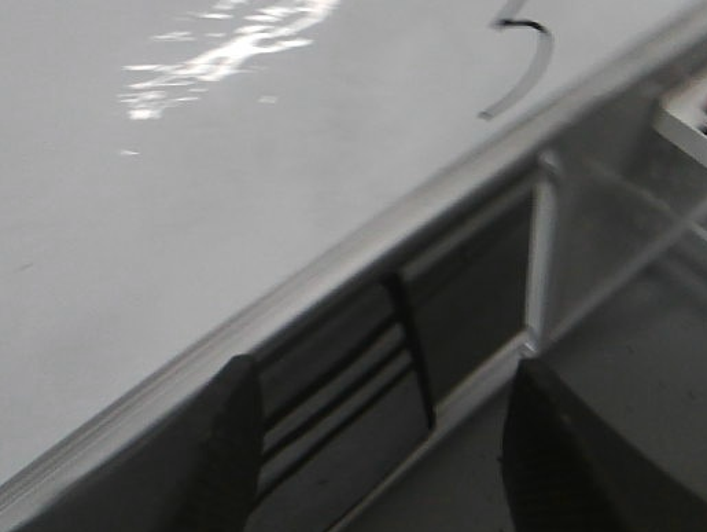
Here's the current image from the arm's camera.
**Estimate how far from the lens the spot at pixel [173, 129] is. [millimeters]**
276 mm

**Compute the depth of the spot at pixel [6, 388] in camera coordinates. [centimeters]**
27.1 cm

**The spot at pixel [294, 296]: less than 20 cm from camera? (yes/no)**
no

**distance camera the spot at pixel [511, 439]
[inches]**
4.4 in

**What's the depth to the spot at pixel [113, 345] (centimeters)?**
28.3 cm

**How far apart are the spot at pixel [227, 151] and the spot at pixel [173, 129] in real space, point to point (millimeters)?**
23 mm

